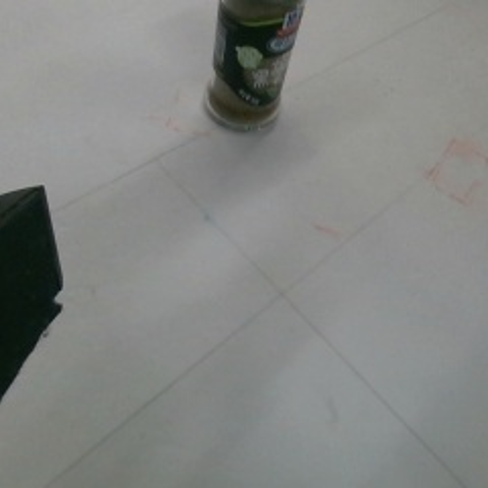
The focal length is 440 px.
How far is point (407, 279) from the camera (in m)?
0.206
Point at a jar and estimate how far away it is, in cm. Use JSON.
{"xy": [259, 23], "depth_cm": 18.5}
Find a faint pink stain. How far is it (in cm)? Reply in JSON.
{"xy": [456, 171], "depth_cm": 24.8}
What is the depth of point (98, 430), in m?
0.153
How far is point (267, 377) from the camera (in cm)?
17.2
